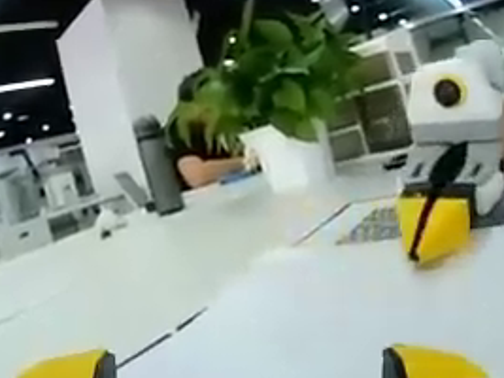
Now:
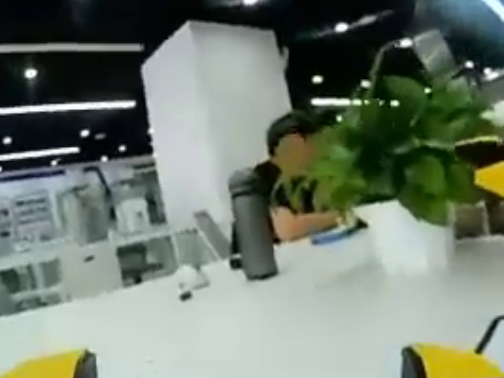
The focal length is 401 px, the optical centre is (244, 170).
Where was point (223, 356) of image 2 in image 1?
[130, 260]
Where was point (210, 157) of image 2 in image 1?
[127, 123]
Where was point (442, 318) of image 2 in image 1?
[307, 210]
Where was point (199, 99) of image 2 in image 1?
[113, 68]
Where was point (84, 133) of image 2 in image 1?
[6, 116]
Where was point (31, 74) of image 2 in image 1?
out of view
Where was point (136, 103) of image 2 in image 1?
[55, 79]
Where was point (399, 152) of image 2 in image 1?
[263, 80]
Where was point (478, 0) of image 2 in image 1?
out of view
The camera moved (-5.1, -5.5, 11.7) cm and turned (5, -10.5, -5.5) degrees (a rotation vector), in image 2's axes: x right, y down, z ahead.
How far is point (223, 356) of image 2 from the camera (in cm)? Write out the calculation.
In image 1: (130, 260)
Lens distortion: too large to triangulate
Estimated depth ≈ 43.9 cm
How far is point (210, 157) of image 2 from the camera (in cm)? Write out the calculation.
In image 1: (127, 123)
Lens distortion: small
Corrected for the turn = (127, 123) rotated by (-5, 10.5, 5.5) degrees = (207, 152)
Disparity in y = 152 - 157 = -5 px, too small to triangulate
Estimated depth ≈ 346.3 cm
